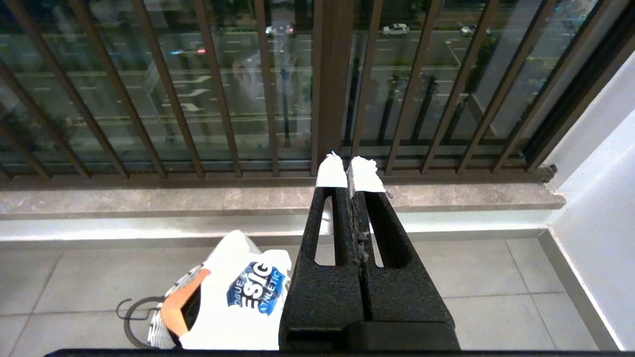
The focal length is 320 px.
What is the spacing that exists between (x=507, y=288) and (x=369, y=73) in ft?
3.10

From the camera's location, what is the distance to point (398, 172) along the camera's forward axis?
3.576 ft

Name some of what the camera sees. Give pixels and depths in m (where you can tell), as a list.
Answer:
- white garment [243, 303]: 0.751 m
- dark hanger hook [130, 309]

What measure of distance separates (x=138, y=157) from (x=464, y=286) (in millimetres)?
1211

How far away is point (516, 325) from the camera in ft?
3.58

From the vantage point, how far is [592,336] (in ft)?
3.57

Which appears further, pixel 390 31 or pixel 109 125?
pixel 109 125

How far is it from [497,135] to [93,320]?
1460mm

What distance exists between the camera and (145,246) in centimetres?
124.0

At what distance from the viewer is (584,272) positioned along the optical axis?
3.649 feet

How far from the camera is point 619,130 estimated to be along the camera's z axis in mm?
888

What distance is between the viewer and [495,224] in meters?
1.22

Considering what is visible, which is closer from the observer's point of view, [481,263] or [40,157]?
[40,157]

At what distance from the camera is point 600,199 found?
103.3 centimetres

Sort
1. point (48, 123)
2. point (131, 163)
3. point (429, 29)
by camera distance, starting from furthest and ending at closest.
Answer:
point (131, 163), point (48, 123), point (429, 29)

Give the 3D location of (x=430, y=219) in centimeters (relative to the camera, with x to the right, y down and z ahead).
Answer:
(40.2, 16.1, 118.0)

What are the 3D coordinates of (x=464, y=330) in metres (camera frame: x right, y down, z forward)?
(0.482, 0.523, 1.077)

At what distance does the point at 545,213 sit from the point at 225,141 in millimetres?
1165
